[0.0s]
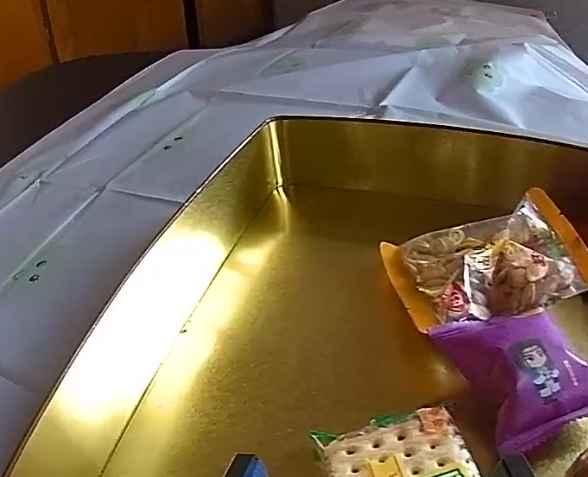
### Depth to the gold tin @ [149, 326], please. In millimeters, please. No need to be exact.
234 mm

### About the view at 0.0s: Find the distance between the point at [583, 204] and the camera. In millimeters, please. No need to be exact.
287 mm

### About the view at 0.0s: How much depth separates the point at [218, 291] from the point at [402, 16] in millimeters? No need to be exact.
451 mm

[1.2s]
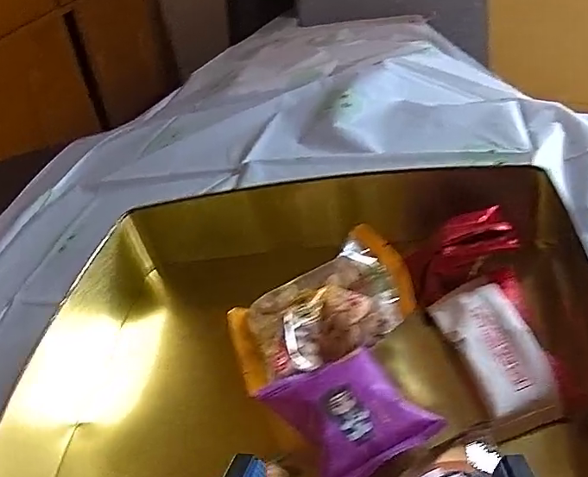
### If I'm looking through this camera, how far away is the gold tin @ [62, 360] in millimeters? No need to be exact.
276 mm

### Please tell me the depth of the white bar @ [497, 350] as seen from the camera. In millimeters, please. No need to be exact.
215 mm

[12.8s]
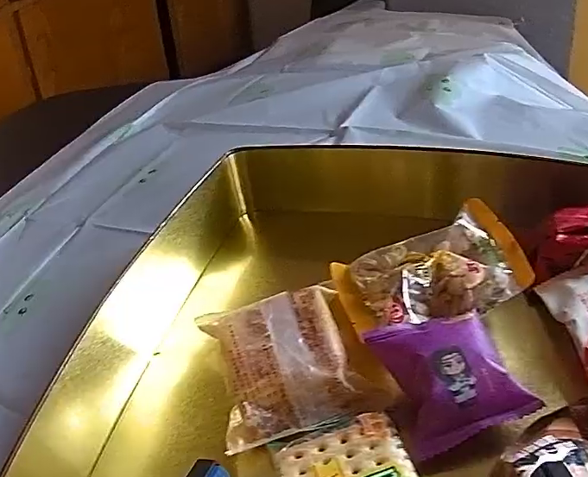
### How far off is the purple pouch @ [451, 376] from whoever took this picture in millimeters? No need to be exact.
197 mm

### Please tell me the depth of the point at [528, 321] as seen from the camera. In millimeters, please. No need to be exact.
253 mm

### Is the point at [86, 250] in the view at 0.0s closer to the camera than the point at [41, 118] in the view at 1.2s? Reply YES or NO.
YES

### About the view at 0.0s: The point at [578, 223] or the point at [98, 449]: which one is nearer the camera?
the point at [98, 449]

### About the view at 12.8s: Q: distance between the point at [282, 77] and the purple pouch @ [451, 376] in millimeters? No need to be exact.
492 mm

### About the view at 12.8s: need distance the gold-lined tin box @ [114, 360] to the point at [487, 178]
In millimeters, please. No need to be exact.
237 mm

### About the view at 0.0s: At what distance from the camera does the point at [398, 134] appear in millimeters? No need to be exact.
309 mm

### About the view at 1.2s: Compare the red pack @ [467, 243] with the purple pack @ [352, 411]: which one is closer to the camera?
the purple pack

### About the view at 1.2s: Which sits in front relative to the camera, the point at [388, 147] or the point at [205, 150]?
the point at [388, 147]

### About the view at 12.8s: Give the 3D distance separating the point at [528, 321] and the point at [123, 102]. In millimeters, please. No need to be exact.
591 mm

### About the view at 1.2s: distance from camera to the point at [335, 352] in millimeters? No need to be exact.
249 mm

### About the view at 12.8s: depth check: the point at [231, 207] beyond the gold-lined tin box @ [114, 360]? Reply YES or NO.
YES

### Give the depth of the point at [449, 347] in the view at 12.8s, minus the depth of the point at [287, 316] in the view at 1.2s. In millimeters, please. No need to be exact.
-49 mm

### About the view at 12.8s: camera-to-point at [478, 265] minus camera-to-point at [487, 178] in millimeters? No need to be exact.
-64 mm

